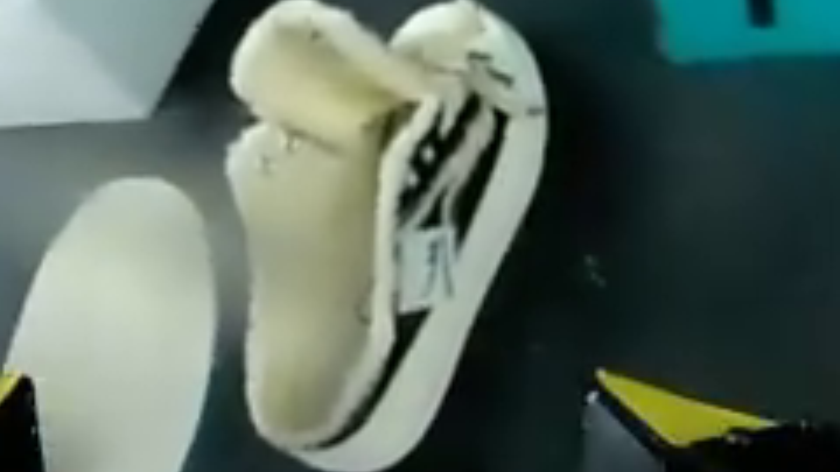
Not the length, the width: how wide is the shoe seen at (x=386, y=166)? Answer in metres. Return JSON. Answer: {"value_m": 0.128}
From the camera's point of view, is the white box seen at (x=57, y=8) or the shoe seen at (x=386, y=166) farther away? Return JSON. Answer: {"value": "white box"}
